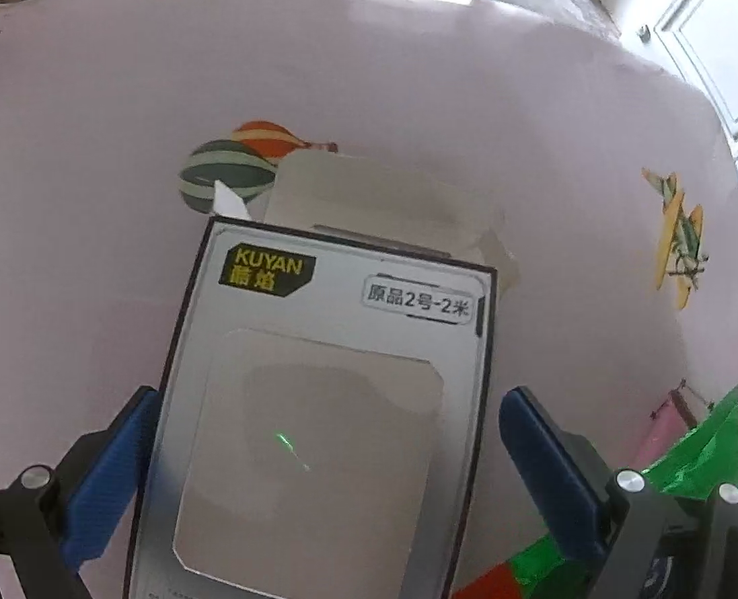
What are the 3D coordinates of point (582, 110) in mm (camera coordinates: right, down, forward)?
(108, -90, 168)

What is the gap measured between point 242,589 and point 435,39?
21.8 cm

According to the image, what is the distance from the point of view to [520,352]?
0.13m

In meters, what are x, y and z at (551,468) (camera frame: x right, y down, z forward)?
(0.041, 0.037, 0.080)

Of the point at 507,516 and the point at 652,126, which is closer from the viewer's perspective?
the point at 507,516

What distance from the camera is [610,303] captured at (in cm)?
14.1

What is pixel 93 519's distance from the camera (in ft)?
0.20

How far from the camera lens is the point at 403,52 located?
161 mm

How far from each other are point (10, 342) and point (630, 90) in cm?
32.3

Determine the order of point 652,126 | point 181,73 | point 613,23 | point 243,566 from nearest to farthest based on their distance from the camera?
point 243,566 < point 181,73 < point 652,126 < point 613,23

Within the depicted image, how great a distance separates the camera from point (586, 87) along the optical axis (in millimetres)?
175

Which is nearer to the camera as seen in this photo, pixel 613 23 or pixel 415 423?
pixel 415 423

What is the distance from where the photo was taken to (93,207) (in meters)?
0.12

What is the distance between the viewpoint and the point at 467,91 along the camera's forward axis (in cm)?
15.9

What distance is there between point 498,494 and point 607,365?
0.204 ft

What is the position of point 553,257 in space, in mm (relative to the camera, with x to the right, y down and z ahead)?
(69, -15, 142)

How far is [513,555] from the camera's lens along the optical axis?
0.369ft

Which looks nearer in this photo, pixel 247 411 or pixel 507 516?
pixel 247 411

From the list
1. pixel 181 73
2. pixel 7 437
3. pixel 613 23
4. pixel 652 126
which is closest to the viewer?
pixel 7 437

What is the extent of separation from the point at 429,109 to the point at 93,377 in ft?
0.52

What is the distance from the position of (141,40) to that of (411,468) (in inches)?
8.12

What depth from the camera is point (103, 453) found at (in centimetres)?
7.0

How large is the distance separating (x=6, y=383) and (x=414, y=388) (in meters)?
0.14
